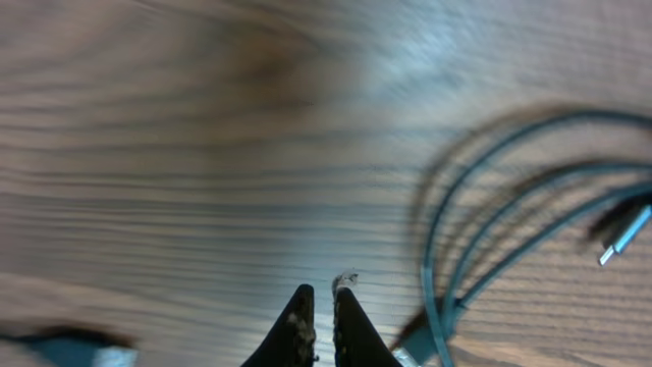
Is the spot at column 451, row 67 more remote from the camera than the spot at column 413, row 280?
No
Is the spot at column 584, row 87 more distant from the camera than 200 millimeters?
No
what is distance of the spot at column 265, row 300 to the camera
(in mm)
~157 millimeters
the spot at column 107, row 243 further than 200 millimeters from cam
No
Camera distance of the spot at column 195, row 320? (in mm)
~161 millimeters
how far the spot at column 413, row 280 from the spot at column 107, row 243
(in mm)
~139 millimeters
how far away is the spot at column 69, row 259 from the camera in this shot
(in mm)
~149 millimeters
